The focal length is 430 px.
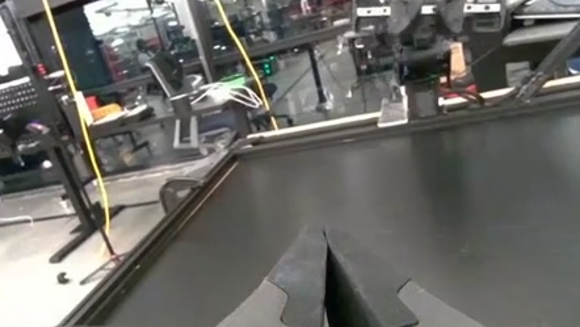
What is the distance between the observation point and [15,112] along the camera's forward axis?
226.7cm

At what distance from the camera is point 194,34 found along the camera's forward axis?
3.39m

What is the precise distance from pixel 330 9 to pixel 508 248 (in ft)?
10.69

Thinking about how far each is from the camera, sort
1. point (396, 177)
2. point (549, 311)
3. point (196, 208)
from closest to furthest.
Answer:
point (549, 311)
point (396, 177)
point (196, 208)

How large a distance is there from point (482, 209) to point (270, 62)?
121.56 inches

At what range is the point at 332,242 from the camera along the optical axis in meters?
0.09

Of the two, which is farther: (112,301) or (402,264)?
(112,301)

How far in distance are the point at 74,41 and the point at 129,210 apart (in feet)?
5.07

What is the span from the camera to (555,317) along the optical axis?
0.979 ft

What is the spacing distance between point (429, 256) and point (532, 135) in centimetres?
31.4

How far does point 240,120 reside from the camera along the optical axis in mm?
2423

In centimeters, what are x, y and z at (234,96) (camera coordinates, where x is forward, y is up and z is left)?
(233.4, 36.7, 30.7)

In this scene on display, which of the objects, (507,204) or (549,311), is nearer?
(549,311)

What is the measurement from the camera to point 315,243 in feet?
0.30

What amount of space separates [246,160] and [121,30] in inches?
126.09

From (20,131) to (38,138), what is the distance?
0.428ft

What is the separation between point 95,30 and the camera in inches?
138.74

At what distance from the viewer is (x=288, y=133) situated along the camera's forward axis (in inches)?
33.92

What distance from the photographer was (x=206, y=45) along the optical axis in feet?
11.06

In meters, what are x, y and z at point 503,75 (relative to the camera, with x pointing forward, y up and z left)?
(1.036, 0.212, -0.515)

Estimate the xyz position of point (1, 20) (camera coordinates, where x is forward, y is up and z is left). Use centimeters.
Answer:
(345.0, 118.6, 238.9)

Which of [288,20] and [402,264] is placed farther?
[288,20]

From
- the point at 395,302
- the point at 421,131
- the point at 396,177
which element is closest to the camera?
the point at 395,302
